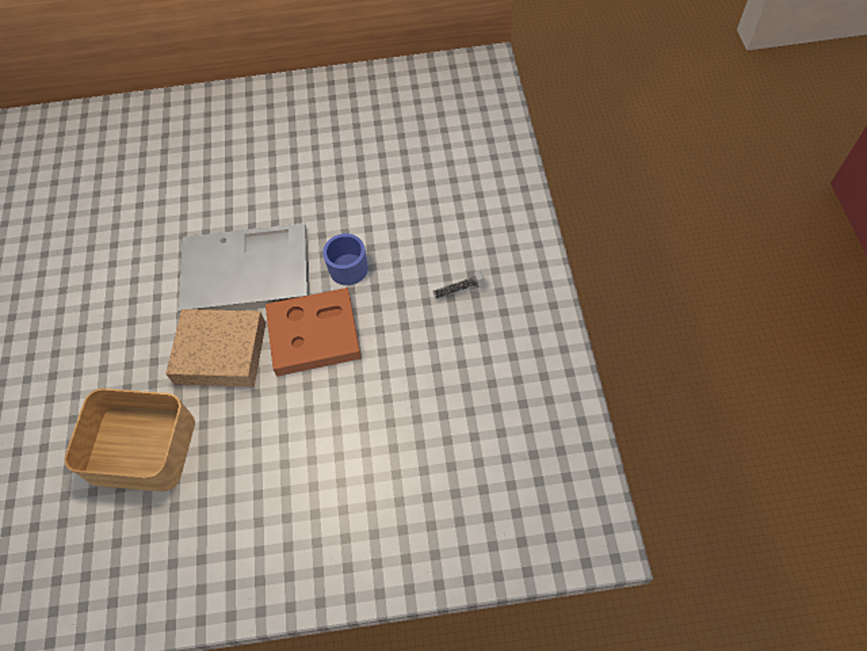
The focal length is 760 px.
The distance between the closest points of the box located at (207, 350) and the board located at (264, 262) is 0.6 cm.
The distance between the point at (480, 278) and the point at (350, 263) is 17.0 cm.
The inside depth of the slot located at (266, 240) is 0.6 cm.
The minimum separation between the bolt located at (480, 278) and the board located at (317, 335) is 10.2 cm.
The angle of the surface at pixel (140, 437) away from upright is 90 deg.
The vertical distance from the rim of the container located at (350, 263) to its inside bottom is 3.8 cm.
